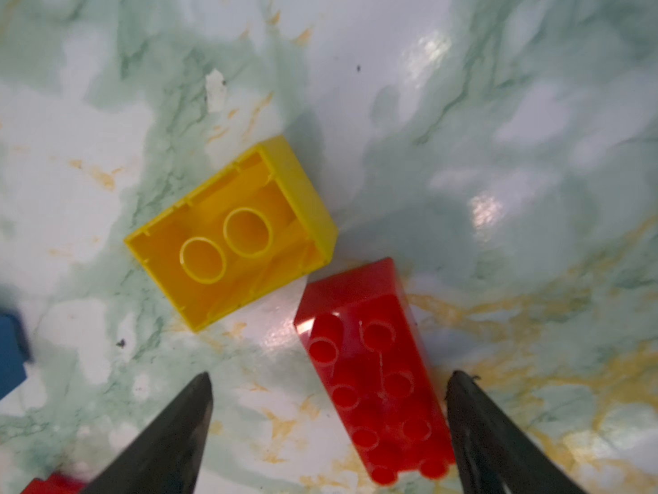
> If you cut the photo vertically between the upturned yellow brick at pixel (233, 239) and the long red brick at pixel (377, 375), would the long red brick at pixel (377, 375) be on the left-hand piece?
No
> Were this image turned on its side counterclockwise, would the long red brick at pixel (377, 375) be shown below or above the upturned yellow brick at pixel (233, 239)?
Above
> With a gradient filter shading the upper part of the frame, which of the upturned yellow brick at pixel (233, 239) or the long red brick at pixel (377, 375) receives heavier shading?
The upturned yellow brick
